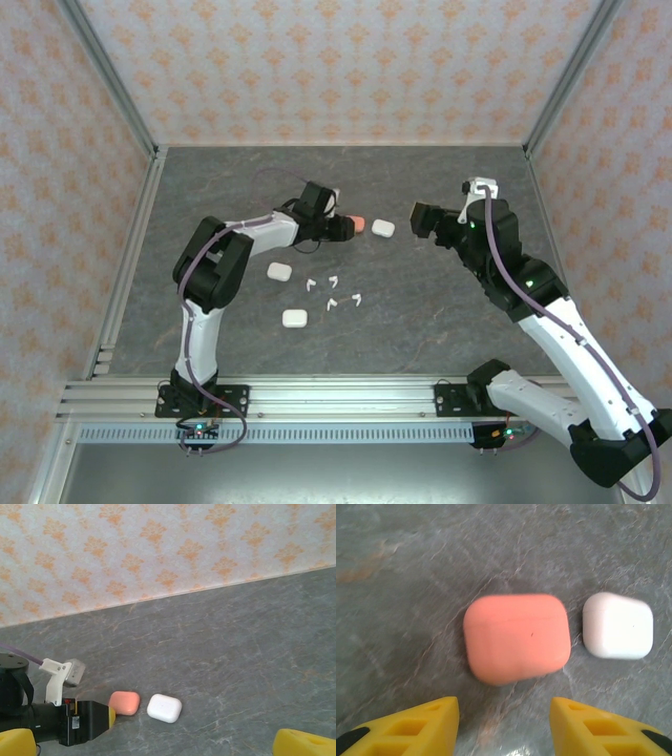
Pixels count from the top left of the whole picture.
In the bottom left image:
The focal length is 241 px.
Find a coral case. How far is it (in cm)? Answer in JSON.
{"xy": [124, 702], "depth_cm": 44.9}
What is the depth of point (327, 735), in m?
0.340
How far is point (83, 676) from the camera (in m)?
0.543
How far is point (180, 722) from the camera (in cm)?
41.5
